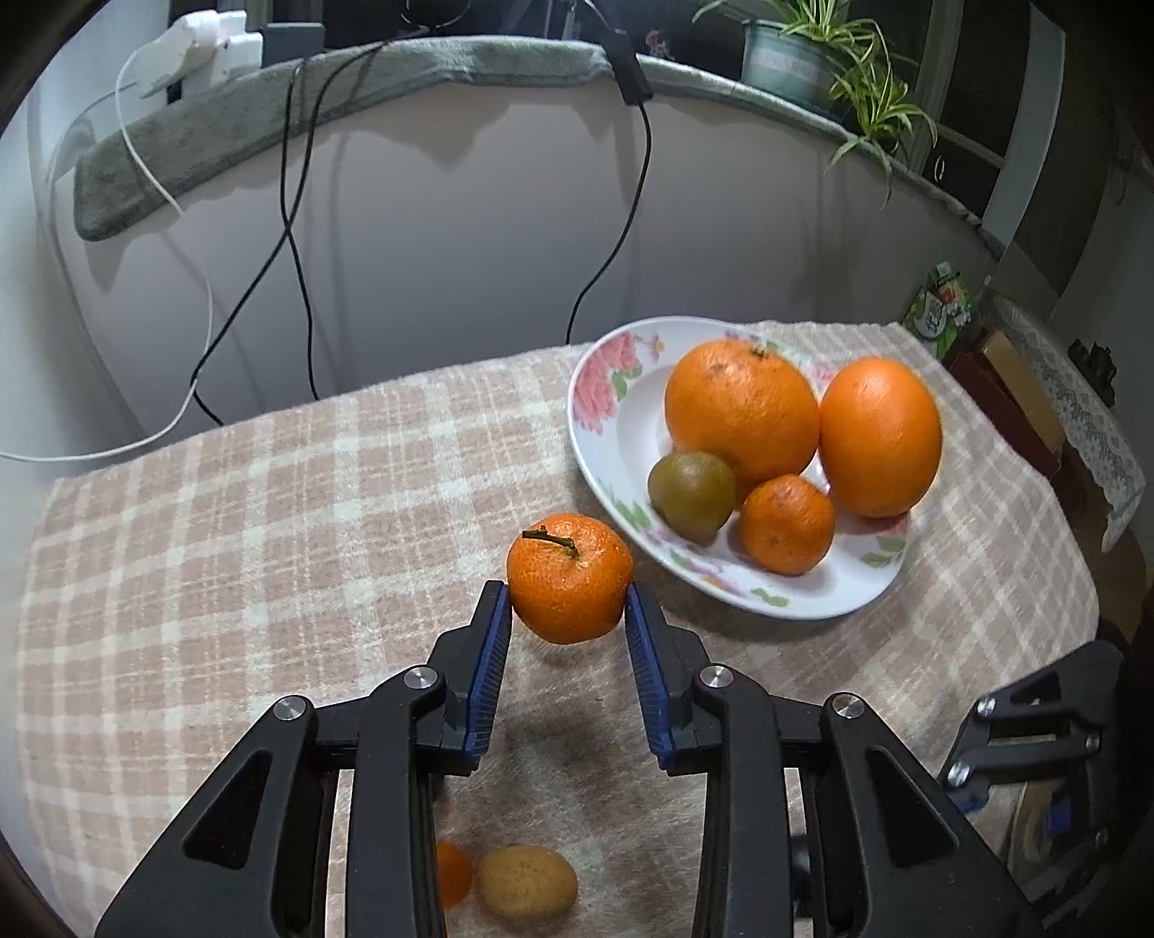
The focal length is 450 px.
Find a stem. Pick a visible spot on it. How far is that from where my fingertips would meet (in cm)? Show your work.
Where the fingertips would meet: pixel (568, 596), depth: about 13.1 cm
Stem: pixel (539, 532), depth: about 11.9 cm
Ahead = object depth - fingertip depth = 11.9 - 13.1 = -1.2 cm
Right of the fingertips: about -0.8 cm
Down from the fingertips: about -2.1 cm
Distance = sqrt(ahead^2 + right^2 + down^2) = sqrt((-1.2)^2 + (-0.8)^2 + (-2.1)^2) = 2.5 cm
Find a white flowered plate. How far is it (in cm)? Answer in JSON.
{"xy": [619, 434], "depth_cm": 19.5}
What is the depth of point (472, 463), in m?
0.199
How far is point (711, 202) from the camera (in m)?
0.367
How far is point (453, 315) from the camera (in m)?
0.377
